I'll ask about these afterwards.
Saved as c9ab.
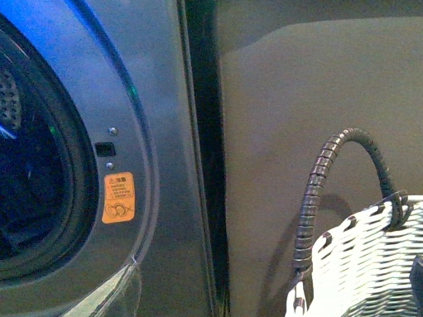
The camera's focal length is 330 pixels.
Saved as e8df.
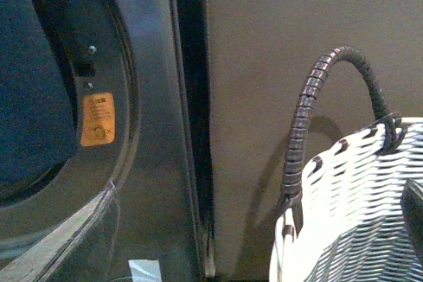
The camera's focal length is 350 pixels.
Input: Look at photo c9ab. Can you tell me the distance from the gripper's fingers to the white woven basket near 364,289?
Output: It measures 11.6 inches.
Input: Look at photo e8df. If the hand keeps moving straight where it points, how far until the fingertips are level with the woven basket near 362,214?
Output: About 7.1 inches.
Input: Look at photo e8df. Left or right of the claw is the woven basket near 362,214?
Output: Right for the woven basket near 362,214.
